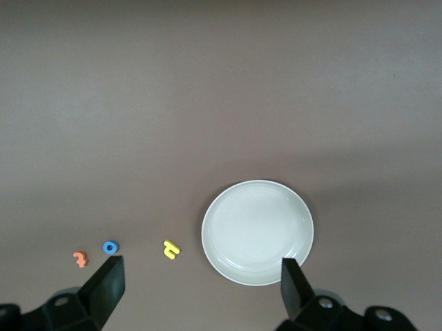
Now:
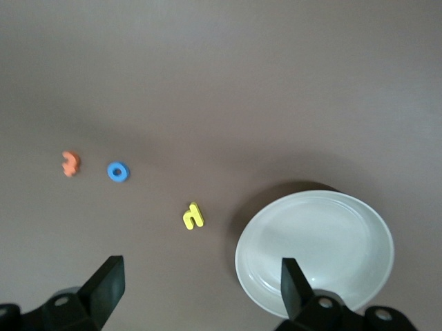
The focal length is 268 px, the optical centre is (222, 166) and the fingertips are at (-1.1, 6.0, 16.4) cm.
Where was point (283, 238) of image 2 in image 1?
[234, 221]
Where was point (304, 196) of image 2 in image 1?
[235, 188]
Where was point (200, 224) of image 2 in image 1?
[177, 251]
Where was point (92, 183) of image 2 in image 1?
[99, 263]
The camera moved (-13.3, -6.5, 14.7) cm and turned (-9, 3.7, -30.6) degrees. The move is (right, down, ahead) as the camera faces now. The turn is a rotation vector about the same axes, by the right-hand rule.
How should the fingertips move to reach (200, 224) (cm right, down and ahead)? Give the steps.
Same point in image 1: (177, 251)
Lens distortion: small
With the camera's turn undone = (177, 251) rotated by (9, -3.7, 30.6) degrees = (135, 171)
Shift in x = 135 - 200 = -65 px
Pixels from centre = 135 - 222 = -87 px
Depth = (focal length * move right - pixels from centre * move ahead) / shift = (268 * (-13.3) - (-87) * 14.7) / (-65) = (-3564.4 - (-1278.9)) / (-65) = -2285.5 / (-65) = 35.2 cm
Right of the camera = (x - centre x) * depth / focal length = (200 - 222) * 35.2 / 268 = -2.9 cm
Down from the camera = (y - centre y) * depth / focal length = (224 - 166) * 35.2 / 268 = 7.6 cm
Offset = (right, down, depth) - fingertips = (-2.9, 7.6, 35.2) - (-1.1, 6.0, 16.4) = (-1.8, 1.6, 18.8) cm
Between the fingers? no
